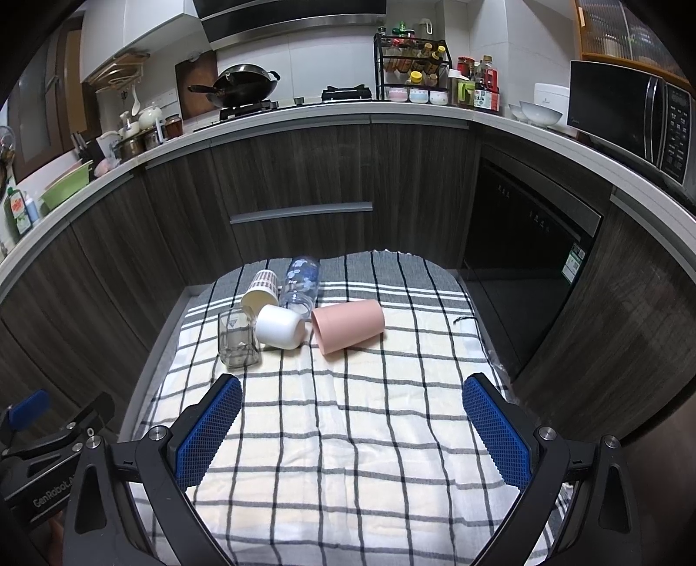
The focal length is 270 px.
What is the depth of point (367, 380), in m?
0.394
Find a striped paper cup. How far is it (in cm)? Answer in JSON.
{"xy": [261, 291], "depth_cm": 45.5}
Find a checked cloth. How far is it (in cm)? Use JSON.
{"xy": [348, 435], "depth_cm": 32.9}
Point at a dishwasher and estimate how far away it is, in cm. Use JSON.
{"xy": [522, 282], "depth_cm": 67.5}
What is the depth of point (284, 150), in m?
0.838
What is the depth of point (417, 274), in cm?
57.3
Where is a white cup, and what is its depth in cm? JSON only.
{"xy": [279, 326], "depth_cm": 41.0}
